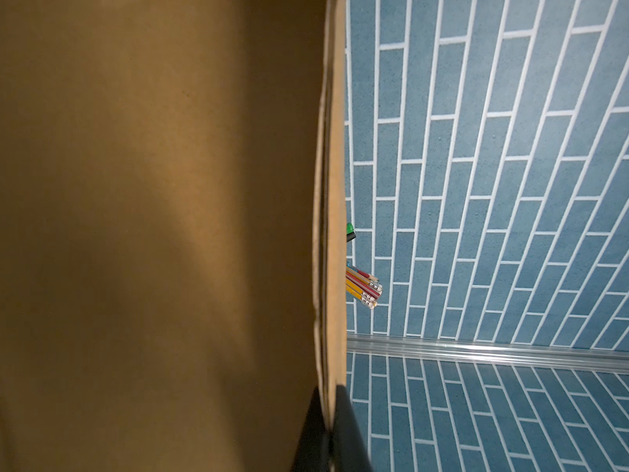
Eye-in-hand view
Prompt: How far away from the viewer does the point at 406,32 sit? A rough figure will do. Don't use digits.
Response: Thirty-eight centimetres.

Prompt: State how much farther from the camera the point at 400,377 is than the point at 485,120. A rough figure will do. Don't use digits.
Response: Twenty centimetres.

Prompt: Distance between the point at 485,120 and the point at 576,214 please
A rough figure will do. Don't use digits.
Response: Twenty-four centimetres.

